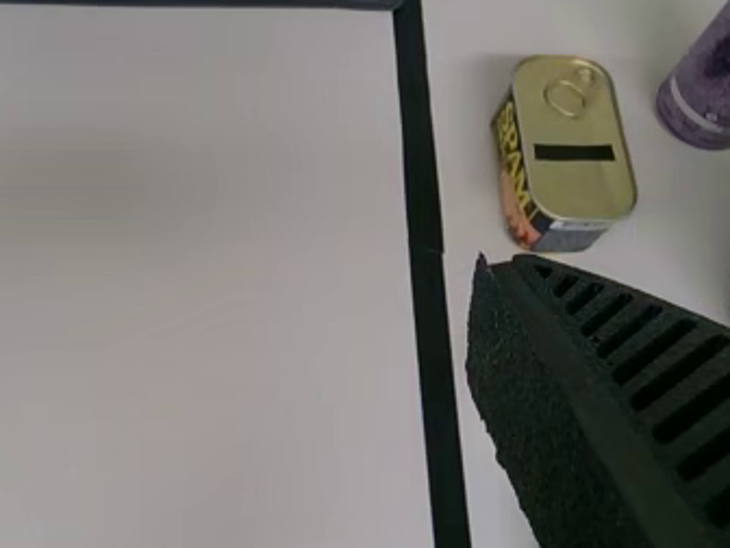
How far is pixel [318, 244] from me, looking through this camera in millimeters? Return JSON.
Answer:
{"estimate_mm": 474}
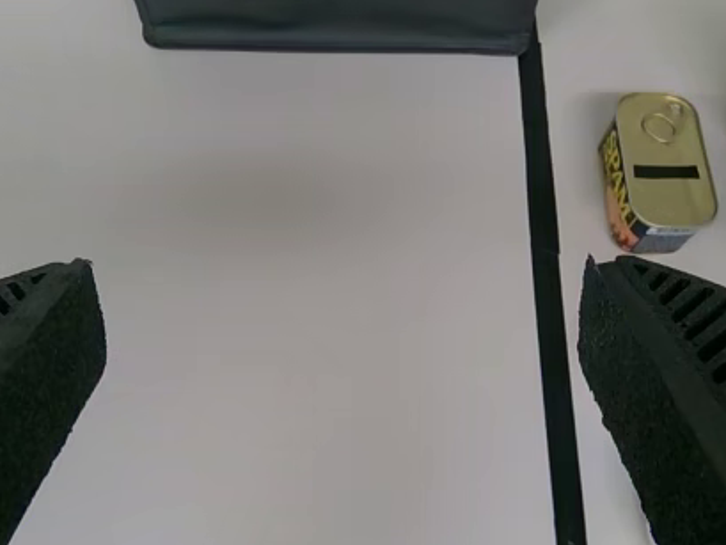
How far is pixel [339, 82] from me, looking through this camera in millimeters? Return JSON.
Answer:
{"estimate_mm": 521}
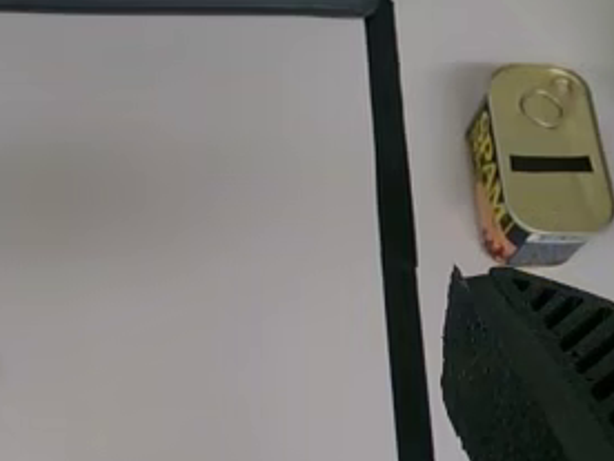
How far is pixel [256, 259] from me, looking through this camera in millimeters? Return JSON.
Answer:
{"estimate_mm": 472}
